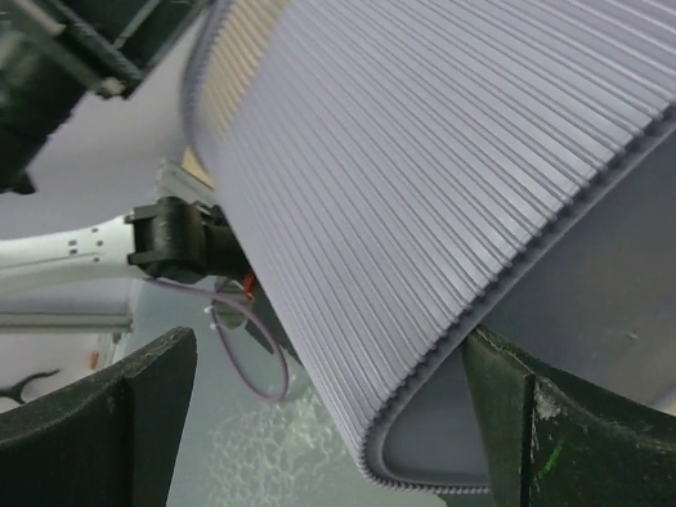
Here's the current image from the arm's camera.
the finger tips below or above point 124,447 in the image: above
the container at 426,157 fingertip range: 6.1 cm
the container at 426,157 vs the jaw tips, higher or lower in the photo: higher
